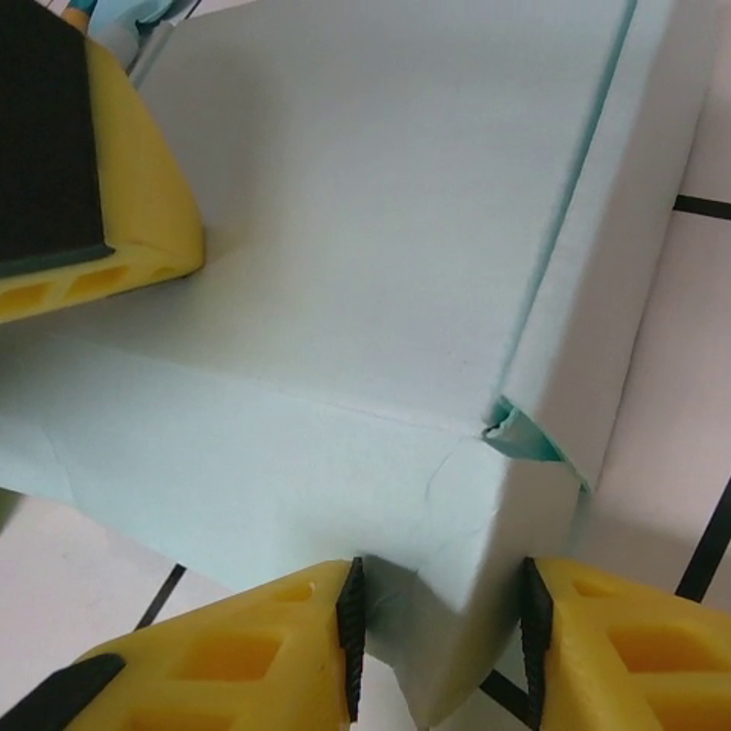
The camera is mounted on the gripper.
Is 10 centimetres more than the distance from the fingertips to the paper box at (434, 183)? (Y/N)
Y
